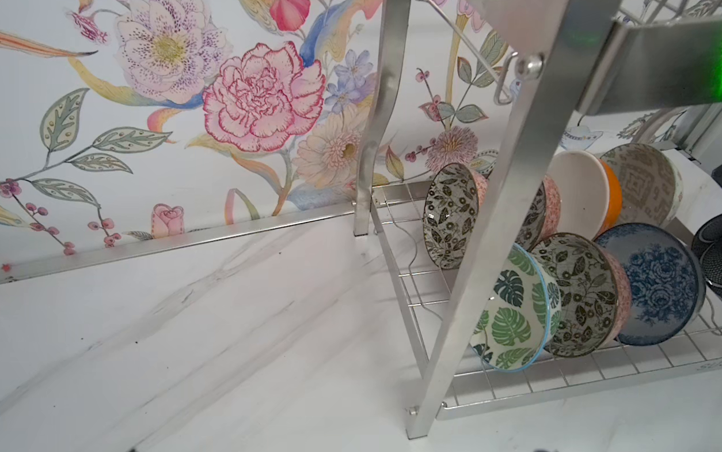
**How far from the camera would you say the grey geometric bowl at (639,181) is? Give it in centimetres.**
about 50.7 cm

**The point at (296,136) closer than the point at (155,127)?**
no

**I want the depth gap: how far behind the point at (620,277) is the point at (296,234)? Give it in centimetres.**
about 19.6 cm

